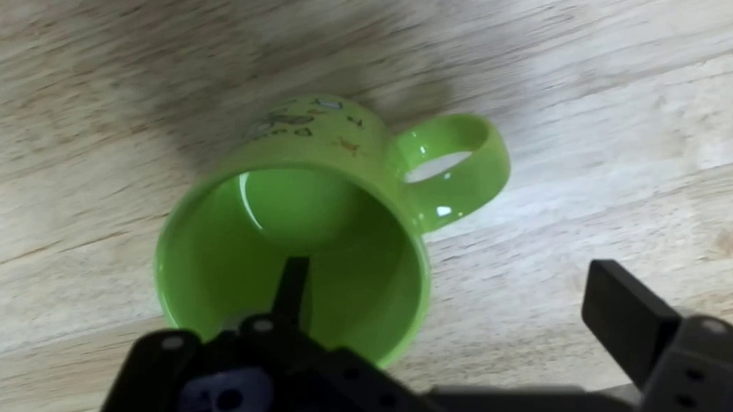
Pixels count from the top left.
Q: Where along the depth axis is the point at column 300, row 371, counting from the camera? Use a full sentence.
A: Measured from the camera, the point at column 300, row 371 is 0.094 m away.
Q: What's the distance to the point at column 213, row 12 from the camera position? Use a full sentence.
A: The photo places the point at column 213, row 12 at a depth of 0.215 m.
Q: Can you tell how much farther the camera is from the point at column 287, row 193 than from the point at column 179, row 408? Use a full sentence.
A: The offset in depth of the point at column 287, row 193 relative to the point at column 179, row 408 is 0.151 m.
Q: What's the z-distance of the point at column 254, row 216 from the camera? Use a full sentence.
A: The camera is separated from the point at column 254, row 216 by 0.242 m.
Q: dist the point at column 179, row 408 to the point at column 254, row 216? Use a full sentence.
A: The point at column 179, row 408 and the point at column 254, row 216 are 0.159 m apart.
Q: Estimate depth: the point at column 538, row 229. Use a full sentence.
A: The point at column 538, row 229 is at a depth of 0.255 m.
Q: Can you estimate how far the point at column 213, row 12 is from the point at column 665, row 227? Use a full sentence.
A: The direct distance between the point at column 665, row 227 and the point at column 213, row 12 works out to 0.233 m.
